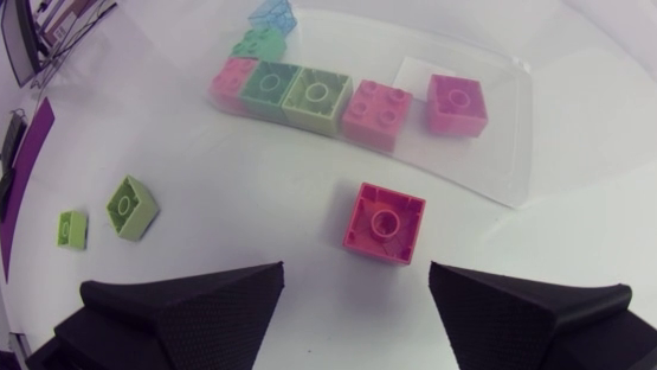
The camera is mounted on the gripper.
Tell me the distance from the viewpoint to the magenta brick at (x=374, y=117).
0.144 m
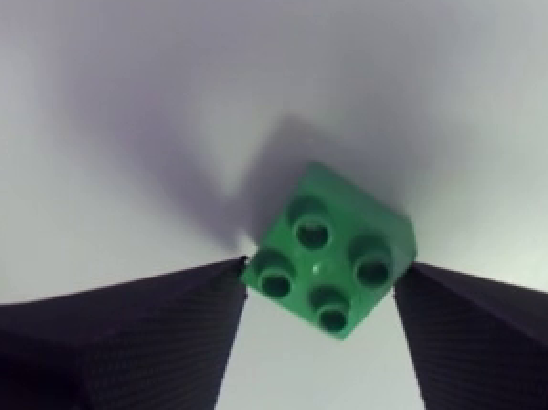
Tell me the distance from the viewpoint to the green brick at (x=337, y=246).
0.115 m
